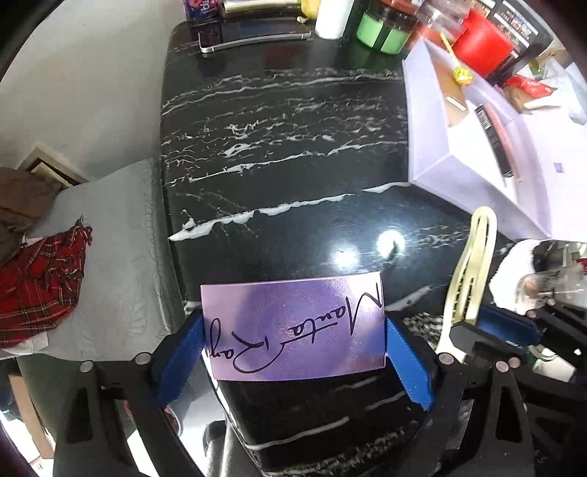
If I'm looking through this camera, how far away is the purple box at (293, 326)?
3.9 inches
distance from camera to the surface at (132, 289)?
15.4 inches
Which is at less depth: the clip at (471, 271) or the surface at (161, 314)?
the clip at (471, 271)
